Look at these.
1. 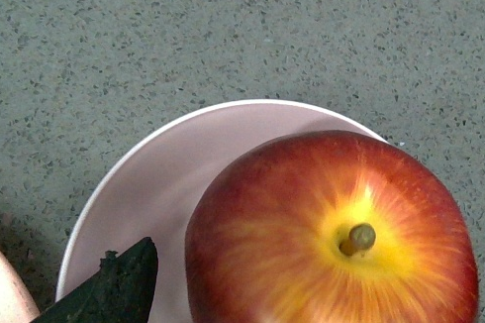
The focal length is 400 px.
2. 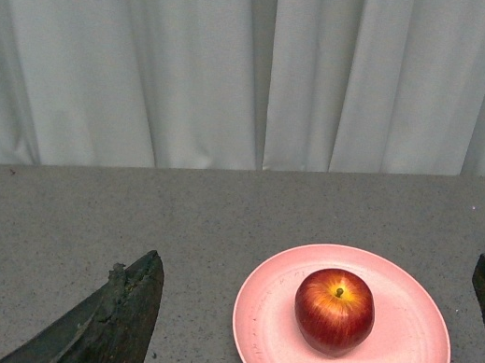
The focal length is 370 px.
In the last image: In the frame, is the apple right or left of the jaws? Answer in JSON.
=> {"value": "right"}
